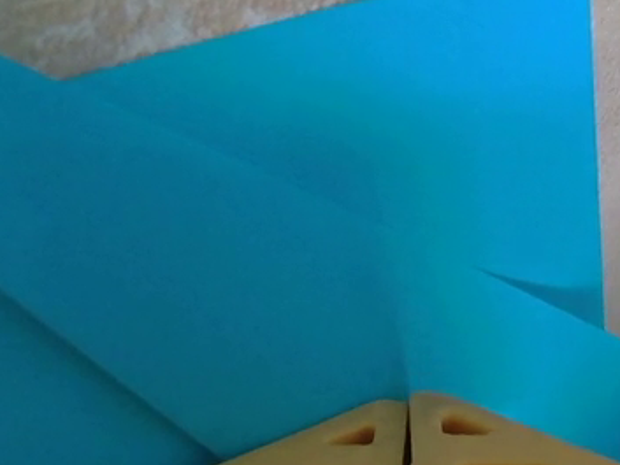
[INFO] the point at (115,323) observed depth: 6.6 cm
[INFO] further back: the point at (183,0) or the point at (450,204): the point at (450,204)
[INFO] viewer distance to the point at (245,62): 6.8 cm
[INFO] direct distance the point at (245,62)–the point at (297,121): 0.9 cm
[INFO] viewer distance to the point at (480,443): 7.6 cm
